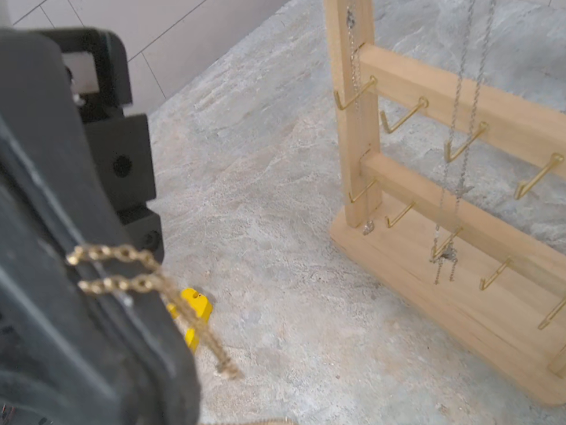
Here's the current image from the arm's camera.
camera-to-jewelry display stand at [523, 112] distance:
23.1 cm.
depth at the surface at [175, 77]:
75.5 cm.
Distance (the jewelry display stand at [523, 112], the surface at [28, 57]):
23.3 cm.
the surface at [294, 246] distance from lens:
44.4 cm.
